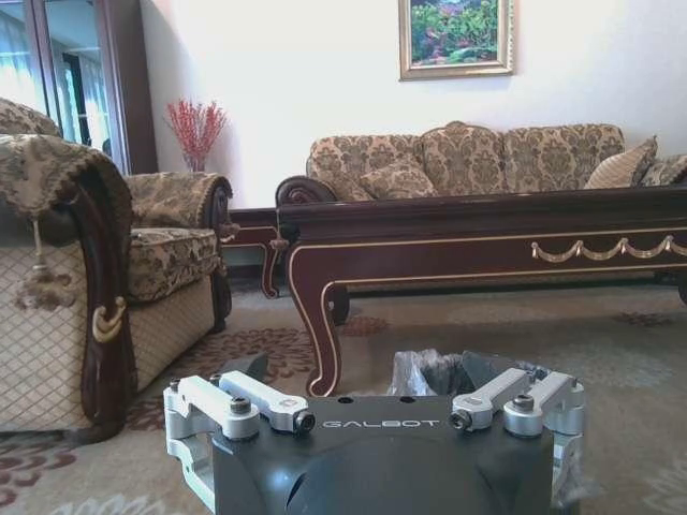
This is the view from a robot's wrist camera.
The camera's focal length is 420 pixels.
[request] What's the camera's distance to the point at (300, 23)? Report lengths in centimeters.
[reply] 297.8
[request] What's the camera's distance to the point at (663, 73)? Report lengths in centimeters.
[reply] 296.5
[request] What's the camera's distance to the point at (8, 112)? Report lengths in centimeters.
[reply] 149.4
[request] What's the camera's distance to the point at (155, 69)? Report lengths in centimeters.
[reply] 304.3
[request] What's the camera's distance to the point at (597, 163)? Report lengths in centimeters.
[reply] 270.9
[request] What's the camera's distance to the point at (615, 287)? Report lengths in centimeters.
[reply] 225.6
